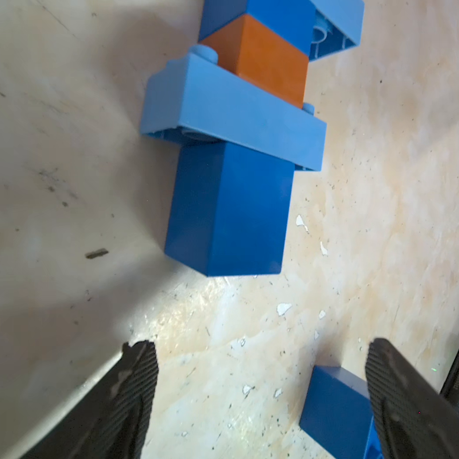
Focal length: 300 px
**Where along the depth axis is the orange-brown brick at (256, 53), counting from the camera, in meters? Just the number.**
0.096

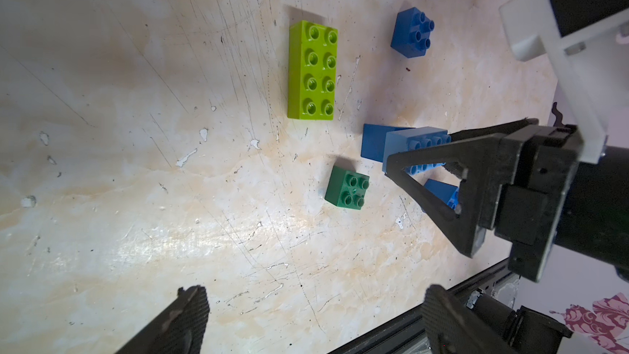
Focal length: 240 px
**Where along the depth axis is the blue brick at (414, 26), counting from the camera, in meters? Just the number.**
0.229

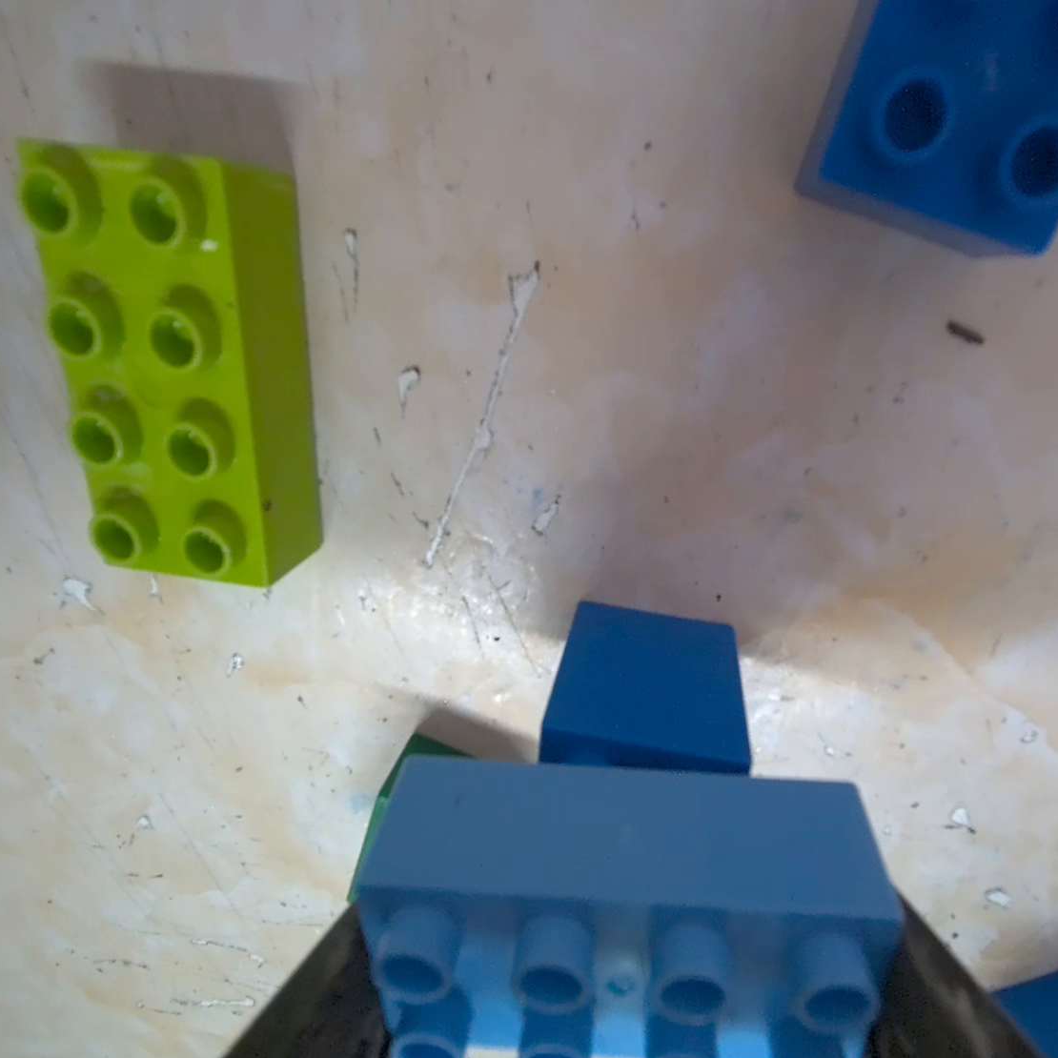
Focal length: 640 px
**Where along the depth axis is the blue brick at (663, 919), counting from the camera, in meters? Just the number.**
0.074

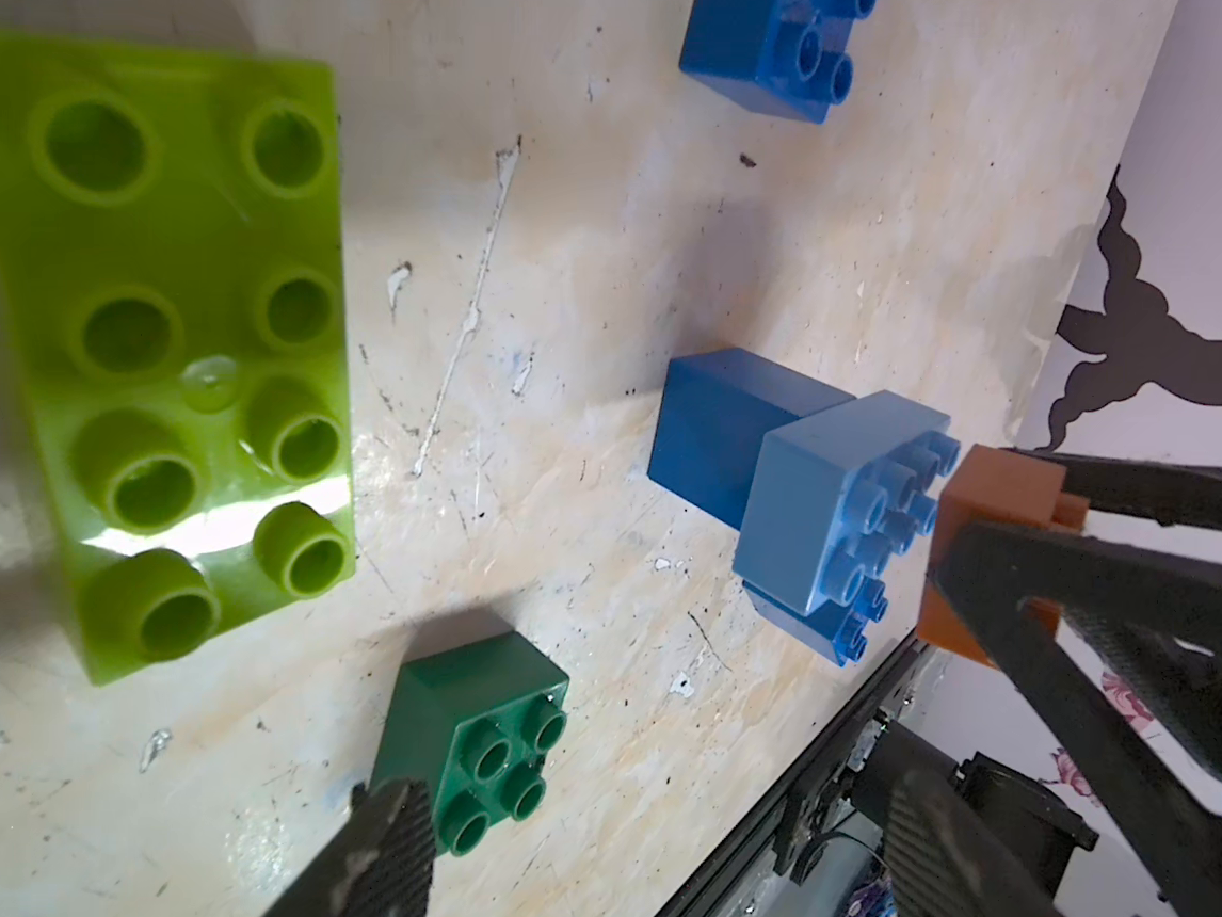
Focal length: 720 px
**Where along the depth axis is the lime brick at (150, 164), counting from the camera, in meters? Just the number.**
0.064

